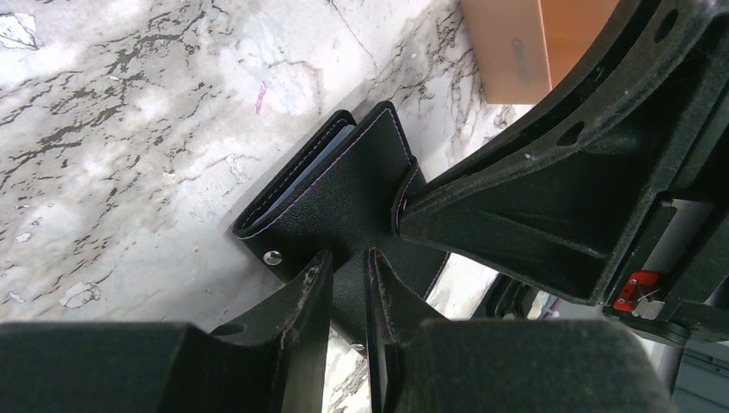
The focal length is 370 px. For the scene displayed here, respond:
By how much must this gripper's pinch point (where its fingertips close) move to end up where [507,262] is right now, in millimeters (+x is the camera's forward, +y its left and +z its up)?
(1, -64, -2)

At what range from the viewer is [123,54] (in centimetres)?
10.1

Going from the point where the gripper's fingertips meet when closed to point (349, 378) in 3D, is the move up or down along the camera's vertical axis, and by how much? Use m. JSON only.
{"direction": "down", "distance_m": 0.071}

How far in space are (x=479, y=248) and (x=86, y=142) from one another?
13.8cm

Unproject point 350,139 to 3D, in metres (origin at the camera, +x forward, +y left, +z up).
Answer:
(0.148, 0.007, 0.028)

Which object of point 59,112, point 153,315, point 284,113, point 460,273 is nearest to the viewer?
point 59,112

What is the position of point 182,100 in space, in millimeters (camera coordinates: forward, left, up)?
(114, 57, 34)

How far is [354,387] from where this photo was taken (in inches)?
8.09

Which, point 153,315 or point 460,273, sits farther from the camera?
point 460,273

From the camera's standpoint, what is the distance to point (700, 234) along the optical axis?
10.7 cm

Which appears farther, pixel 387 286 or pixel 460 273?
pixel 460 273

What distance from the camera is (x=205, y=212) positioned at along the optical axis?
0.415 ft

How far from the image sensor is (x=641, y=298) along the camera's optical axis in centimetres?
12.1

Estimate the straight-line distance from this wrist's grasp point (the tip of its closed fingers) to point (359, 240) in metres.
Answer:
0.014

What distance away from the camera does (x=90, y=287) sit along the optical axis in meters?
0.107

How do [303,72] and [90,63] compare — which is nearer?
[90,63]

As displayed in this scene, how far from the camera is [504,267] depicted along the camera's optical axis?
0.150m

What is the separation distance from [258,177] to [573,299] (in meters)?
0.125

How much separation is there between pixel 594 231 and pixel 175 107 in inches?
5.66

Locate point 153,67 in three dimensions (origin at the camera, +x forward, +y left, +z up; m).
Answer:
(0.107, 0.062, 0.042)

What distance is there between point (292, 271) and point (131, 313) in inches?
2.13

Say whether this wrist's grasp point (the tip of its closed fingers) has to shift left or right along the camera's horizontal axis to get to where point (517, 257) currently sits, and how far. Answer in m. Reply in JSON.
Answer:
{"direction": "right", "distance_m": 0.067}

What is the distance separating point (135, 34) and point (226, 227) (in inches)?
2.54

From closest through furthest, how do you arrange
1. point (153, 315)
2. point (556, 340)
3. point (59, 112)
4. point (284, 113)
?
point (556, 340)
point (59, 112)
point (153, 315)
point (284, 113)

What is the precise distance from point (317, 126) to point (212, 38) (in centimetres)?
5.0

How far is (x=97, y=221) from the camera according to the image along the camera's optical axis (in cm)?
10.5

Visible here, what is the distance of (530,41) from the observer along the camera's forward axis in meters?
0.200
